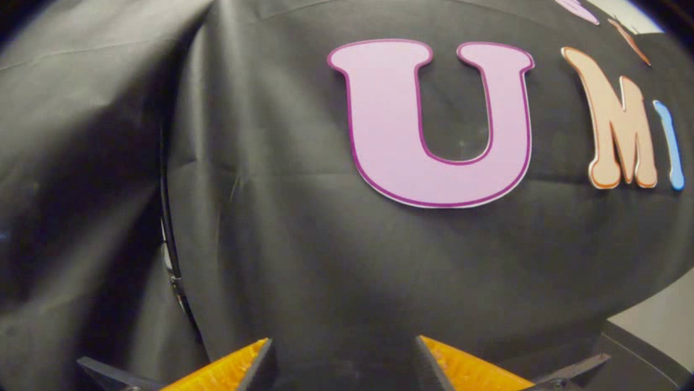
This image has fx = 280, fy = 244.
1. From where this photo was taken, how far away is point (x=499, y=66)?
~0.309 meters
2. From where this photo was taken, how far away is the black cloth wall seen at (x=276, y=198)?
~0.327 meters
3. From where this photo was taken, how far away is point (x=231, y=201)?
~0.324 meters
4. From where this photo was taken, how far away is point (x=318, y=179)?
~0.328 meters
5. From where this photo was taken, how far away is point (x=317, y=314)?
~0.320 meters
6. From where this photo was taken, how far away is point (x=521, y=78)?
~0.306 meters
